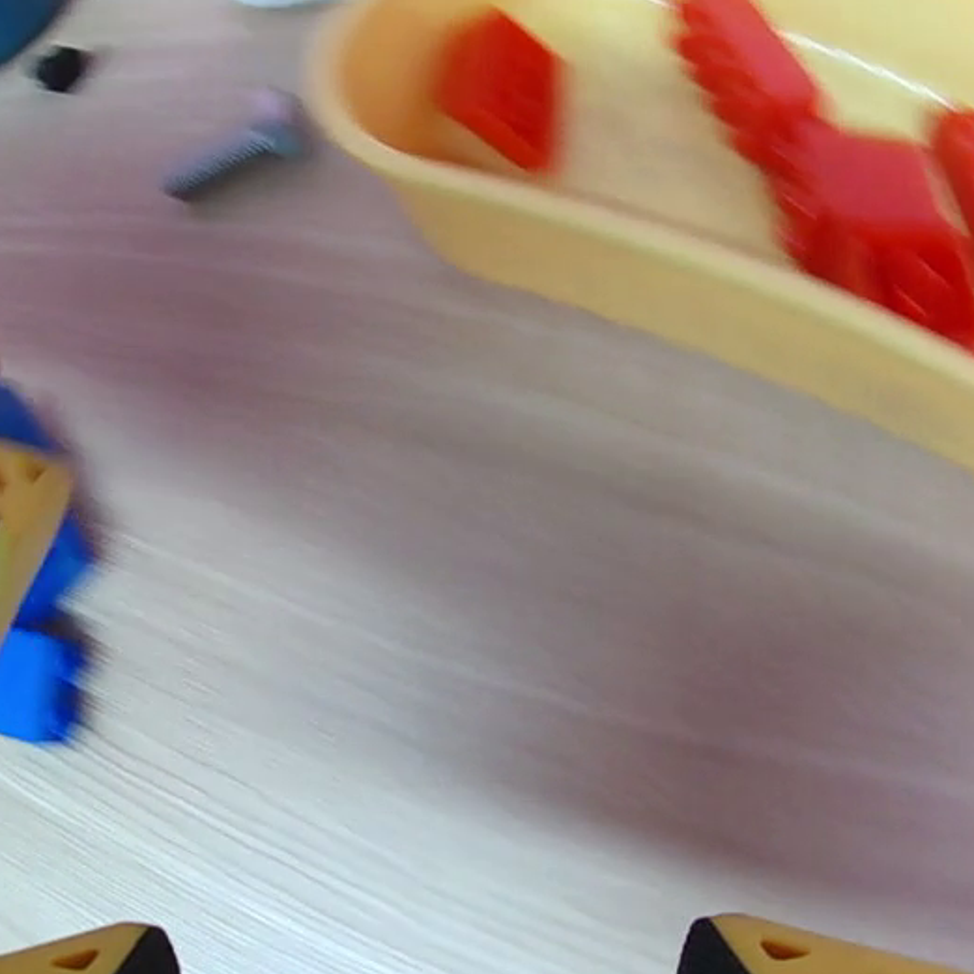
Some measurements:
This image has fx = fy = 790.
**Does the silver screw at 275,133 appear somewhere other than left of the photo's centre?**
No

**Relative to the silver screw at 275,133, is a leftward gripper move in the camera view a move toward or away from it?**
Toward

